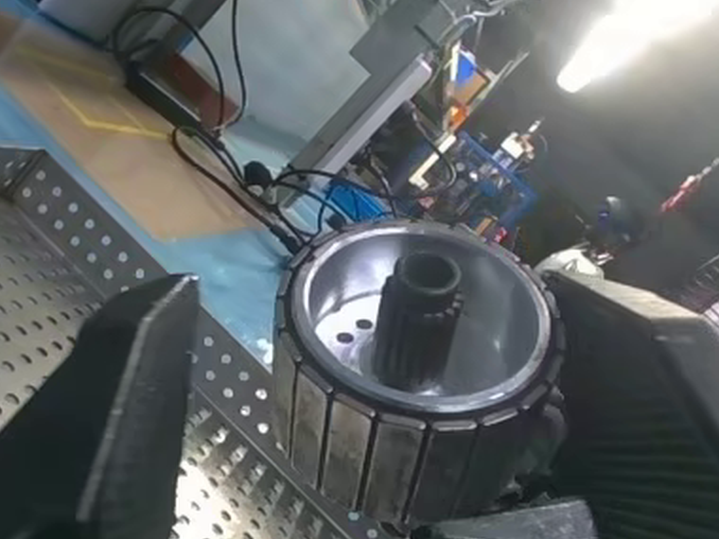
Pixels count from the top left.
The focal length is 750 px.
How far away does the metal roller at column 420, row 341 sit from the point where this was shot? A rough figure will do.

4 inches

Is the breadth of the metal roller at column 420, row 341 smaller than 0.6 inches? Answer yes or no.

no

